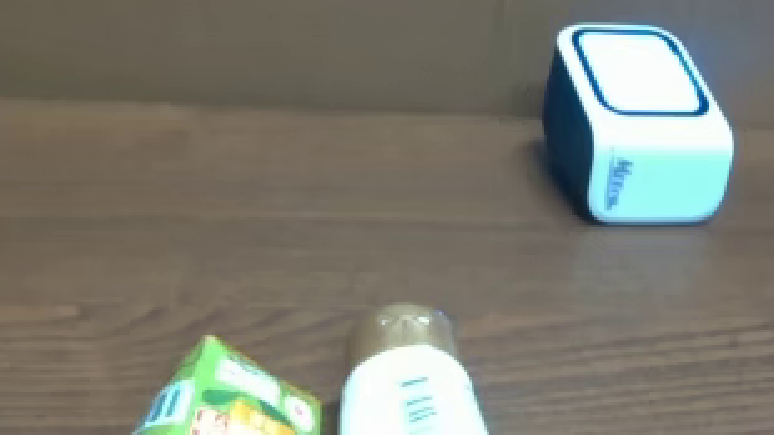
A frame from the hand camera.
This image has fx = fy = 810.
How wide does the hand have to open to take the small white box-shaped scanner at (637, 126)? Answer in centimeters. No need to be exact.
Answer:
11 centimeters
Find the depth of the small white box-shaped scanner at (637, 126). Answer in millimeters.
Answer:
477 millimeters
